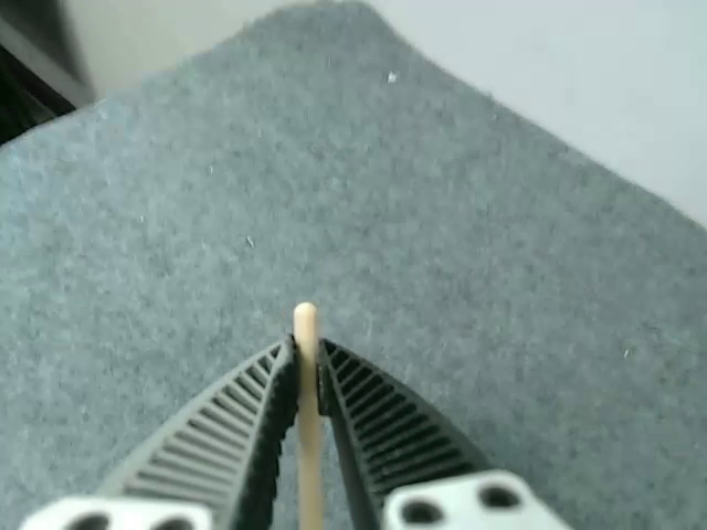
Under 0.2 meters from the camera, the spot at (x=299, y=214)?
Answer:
nope
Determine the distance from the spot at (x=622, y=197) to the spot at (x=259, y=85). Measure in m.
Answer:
0.306 meters
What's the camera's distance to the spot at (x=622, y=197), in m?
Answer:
0.395 meters
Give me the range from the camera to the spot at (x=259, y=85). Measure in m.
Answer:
0.414 meters
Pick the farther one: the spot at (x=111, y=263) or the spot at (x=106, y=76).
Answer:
the spot at (x=106, y=76)
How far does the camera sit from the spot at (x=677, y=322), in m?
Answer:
0.344 meters
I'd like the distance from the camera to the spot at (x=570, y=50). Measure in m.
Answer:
0.385 meters
